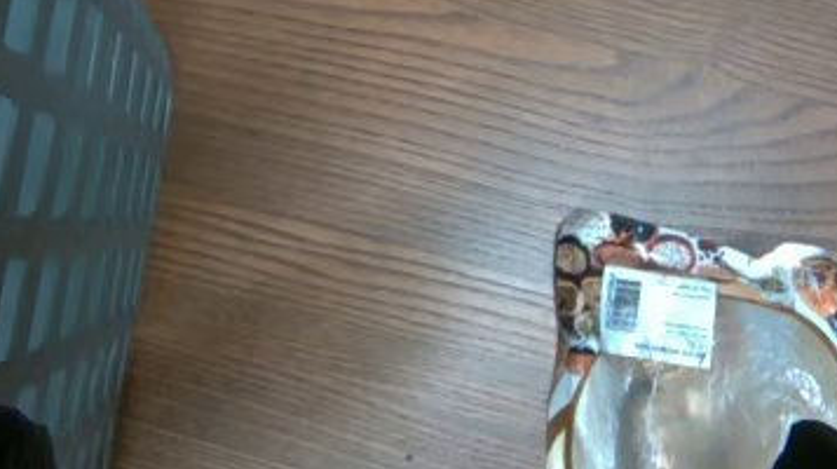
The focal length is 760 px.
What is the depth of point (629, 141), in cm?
38.0
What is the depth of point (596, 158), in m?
0.38
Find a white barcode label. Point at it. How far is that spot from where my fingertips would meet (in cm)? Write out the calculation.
Where the fingertips would meet: pixel (399, 455), depth: about 9.5 cm
White barcode label: pixel (655, 303), depth: about 33.9 cm
Ahead = object depth - fingertip depth = 33.9 - 9.5 = 24.4 cm
Right of the fingertips: about 11.2 cm
Down from the fingertips: about 1.9 cm
Total distance = sqrt(ahead^2 + right^2 + down^2) = sqrt(24.4^2 + 11.2^2 + 1.9^2) = 26.9 cm
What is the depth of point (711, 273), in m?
0.34
